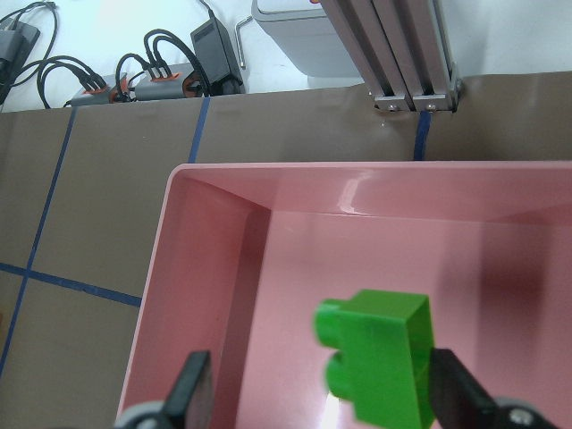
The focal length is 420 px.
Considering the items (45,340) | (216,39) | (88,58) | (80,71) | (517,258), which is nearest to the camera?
(517,258)

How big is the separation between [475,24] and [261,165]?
10.97 inches

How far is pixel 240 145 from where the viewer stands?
1.430ft

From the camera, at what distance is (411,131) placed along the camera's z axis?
35.2 centimetres

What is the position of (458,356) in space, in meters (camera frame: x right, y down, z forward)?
(0.121, 0.101, 0.295)

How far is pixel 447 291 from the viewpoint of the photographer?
1.010 ft

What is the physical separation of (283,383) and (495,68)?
0.344 meters

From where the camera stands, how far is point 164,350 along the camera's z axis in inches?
12.87

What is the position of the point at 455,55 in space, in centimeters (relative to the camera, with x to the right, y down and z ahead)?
(16.4, -15.6, 40.7)

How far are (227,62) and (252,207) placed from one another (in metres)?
0.245

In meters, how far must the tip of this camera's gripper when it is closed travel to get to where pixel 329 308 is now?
0.026

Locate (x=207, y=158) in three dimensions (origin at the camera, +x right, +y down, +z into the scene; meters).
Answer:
(-0.087, -0.061, 0.453)

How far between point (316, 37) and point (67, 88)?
519mm

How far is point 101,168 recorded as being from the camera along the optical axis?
53.2 centimetres

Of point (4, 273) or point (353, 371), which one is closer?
point (353, 371)

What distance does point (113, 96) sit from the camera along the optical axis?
2.071 feet

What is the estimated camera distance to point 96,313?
477 millimetres

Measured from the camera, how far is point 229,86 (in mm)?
540

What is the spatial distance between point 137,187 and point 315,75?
9.73 inches

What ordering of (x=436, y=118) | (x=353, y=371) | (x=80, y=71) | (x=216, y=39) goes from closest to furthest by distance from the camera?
(x=353, y=371), (x=436, y=118), (x=216, y=39), (x=80, y=71)

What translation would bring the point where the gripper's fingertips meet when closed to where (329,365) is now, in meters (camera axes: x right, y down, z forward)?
(0.006, 0.008, 0.022)

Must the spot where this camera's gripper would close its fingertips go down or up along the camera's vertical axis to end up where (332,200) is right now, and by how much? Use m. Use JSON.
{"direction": "up", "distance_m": 0.069}

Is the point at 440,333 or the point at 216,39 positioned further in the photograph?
the point at 216,39

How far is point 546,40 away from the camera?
0.372 m

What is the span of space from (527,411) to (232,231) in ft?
1.033

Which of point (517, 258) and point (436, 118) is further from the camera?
point (436, 118)

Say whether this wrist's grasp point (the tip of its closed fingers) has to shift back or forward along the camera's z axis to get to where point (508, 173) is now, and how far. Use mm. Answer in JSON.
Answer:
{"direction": "forward", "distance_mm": 64}
